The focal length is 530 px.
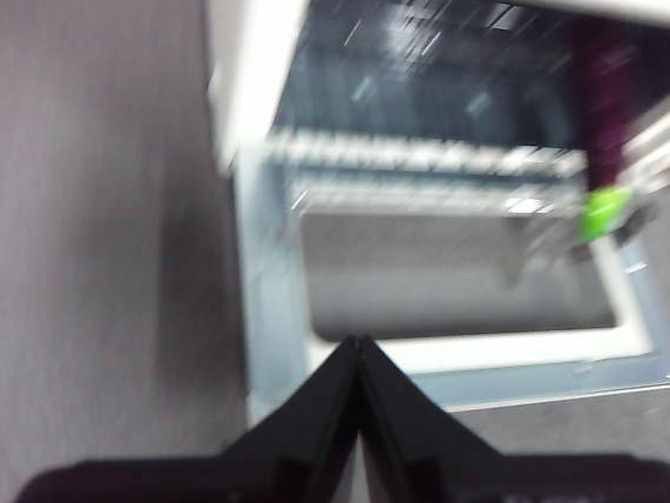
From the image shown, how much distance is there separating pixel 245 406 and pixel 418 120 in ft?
0.747

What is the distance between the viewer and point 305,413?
9.2cm

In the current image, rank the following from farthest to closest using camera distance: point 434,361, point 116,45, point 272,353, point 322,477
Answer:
1. point 116,45
2. point 434,361
3. point 272,353
4. point 322,477

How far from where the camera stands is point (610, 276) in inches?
14.73

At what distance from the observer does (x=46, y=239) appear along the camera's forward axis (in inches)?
12.52

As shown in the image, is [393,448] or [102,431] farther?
[102,431]

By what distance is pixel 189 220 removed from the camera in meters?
0.346

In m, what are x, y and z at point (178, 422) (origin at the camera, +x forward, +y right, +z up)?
(0.300, -0.086, -0.094)

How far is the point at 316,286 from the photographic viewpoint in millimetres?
352

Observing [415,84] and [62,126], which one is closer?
[62,126]

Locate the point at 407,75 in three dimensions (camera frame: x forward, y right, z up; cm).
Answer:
(39.8, 5.5, 13.2)

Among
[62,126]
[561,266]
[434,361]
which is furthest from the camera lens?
[561,266]

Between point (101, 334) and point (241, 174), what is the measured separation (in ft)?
0.391

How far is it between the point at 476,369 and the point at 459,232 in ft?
0.409

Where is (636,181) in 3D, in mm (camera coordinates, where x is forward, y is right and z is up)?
(420, 242, 56)

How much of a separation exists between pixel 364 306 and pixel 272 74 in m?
0.165

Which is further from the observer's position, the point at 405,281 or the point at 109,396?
the point at 405,281

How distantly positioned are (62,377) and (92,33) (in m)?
0.237

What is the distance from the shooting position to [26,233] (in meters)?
0.316

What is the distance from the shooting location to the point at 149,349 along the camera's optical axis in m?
0.310

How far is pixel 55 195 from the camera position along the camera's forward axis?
1.080 feet

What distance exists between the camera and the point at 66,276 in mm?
313

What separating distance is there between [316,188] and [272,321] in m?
0.092
